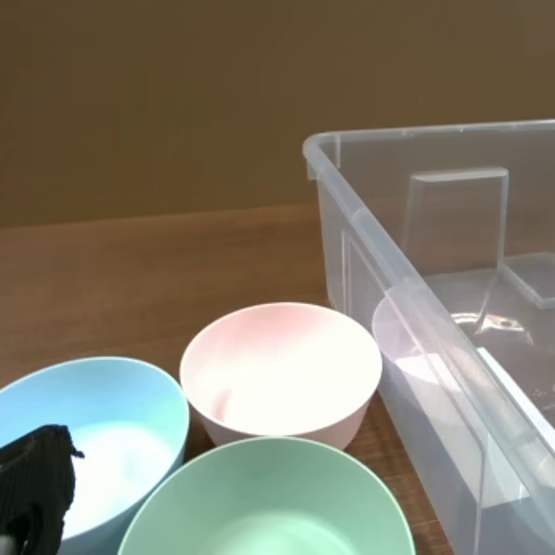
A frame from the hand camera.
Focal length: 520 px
Input: need to line the fingers up with the pale pink cup, which way, left or right?
Output: My answer: left.
Input: Report the distance the light blue bowl at (109, 395) lies ahead of the fingertips along the gripper's heading. (Unit: centimeters) Roughly is fine.
Output: Roughly 18 centimetres.
Input: how much left or right till im lined up with the light blue bowl at (109, 395)
(Unit: centimeters) Roughly is fine.
Output: About 13 centimetres to the left.
Input: how much further does the gripper need to advance to be level with the pale pink cup
(Unit: centimeters) Roughly is fine.
Output: I'd say 22 centimetres.
